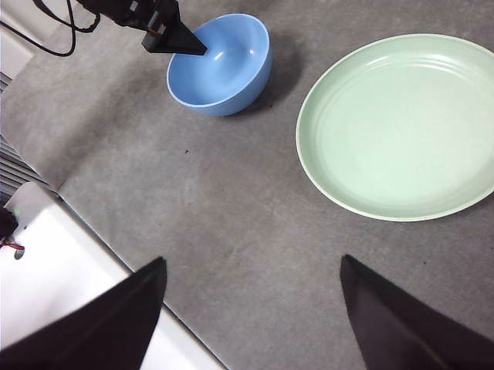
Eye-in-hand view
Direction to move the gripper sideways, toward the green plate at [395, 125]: right.
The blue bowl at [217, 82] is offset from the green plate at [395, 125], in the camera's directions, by 190 millimetres to the left, 75 millimetres up and 111 millimetres forward.
